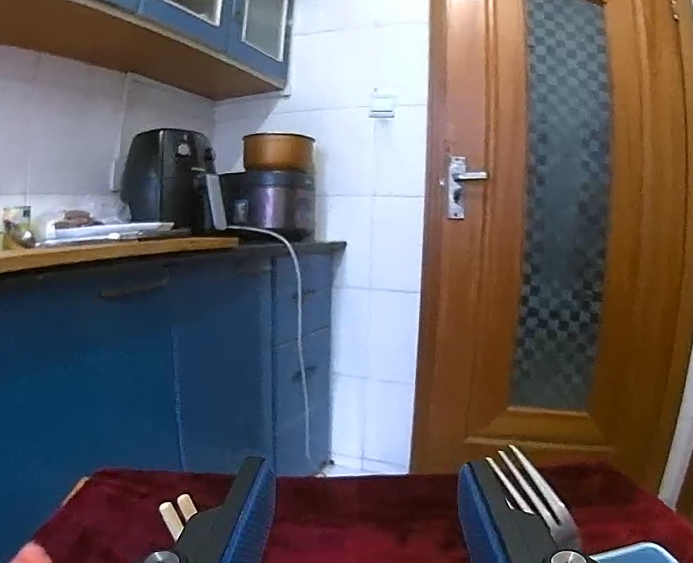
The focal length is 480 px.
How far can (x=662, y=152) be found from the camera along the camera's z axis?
115.8 centimetres

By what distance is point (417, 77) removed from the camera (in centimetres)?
142.5

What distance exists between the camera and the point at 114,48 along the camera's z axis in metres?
1.047

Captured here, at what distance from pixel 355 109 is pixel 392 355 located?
2.650ft

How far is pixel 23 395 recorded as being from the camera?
0.550 meters

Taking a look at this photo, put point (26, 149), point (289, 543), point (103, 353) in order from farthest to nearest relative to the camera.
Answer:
point (26, 149) → point (103, 353) → point (289, 543)

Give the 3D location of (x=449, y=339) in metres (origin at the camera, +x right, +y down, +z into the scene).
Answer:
(0.299, 0.165, 1.373)

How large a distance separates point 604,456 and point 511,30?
132.1 cm

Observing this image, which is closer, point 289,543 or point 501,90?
point 289,543

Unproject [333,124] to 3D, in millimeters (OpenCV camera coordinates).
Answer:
(-45, -520, 1539)

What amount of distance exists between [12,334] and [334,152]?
1.191 m

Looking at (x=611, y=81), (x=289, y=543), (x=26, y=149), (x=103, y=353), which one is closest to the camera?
(x=289, y=543)

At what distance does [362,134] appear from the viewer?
150.8 centimetres

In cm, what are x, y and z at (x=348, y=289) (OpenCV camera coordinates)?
(0.5, 2.5, 156.9)

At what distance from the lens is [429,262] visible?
4.576 ft

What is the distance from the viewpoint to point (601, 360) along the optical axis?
1.267m

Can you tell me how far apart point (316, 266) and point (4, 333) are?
3.249 feet

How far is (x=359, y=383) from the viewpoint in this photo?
1.584 m

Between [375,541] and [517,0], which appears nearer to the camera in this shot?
[375,541]

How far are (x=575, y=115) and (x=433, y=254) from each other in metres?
0.596

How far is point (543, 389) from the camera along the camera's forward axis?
132.6cm

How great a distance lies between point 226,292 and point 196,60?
2.330ft

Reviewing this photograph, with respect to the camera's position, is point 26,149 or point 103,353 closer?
point 103,353
